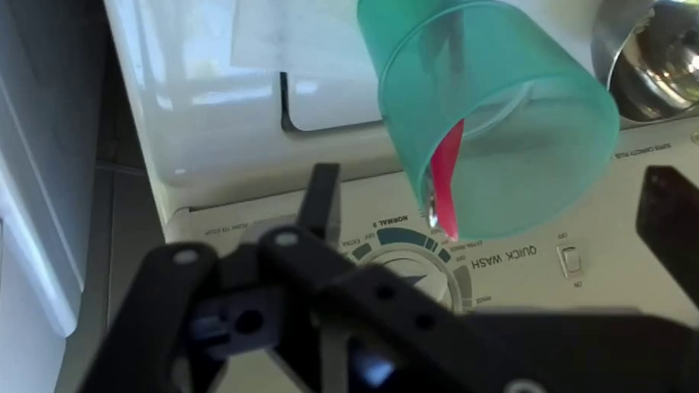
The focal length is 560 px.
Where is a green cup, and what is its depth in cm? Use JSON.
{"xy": [500, 53], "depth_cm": 21.2}
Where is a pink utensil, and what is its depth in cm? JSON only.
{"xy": [449, 175], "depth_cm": 21.7}
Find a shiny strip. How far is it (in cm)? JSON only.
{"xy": [432, 206], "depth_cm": 20.6}
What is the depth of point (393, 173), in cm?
38.6
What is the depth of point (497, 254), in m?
0.367
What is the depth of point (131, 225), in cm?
72.5
